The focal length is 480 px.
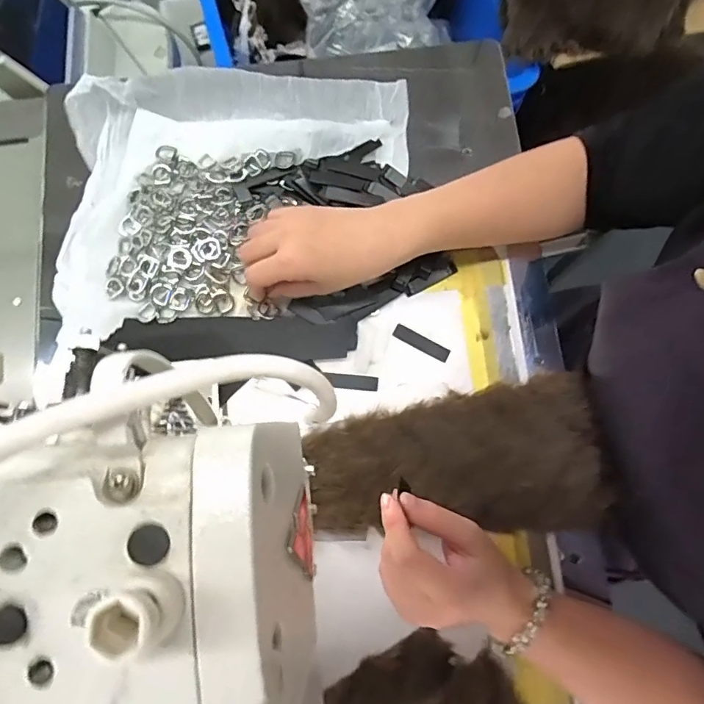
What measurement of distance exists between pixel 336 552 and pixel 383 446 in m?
0.094

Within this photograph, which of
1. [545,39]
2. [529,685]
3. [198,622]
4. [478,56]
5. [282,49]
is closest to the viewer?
[198,622]

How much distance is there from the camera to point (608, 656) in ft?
1.062

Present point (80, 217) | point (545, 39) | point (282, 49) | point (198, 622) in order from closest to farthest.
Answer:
1. point (198, 622)
2. point (80, 217)
3. point (545, 39)
4. point (282, 49)

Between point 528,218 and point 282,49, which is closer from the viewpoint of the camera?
point 528,218

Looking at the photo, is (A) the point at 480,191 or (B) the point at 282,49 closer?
(A) the point at 480,191

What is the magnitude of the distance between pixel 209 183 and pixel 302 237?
0.151m

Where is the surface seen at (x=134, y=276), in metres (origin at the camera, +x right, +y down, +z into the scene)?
(-0.192, -0.067, 0.424)

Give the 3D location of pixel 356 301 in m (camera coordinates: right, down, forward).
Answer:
(0.004, -0.044, 0.416)

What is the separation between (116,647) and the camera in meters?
0.121

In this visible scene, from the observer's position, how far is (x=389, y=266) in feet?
1.230

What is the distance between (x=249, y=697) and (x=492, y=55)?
1.783ft

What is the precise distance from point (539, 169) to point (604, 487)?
259 mm

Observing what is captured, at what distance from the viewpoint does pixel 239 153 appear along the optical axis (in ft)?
1.485

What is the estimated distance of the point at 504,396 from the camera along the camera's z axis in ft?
1.298

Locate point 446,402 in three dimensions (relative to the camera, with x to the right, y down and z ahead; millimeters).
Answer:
(78, 41, 395)

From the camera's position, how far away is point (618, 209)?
371mm

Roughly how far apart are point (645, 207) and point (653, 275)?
92 mm

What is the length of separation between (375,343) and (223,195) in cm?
19.7

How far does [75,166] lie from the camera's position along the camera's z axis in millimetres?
458

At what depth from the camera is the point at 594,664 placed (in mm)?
323

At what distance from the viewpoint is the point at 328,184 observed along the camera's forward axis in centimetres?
43.3
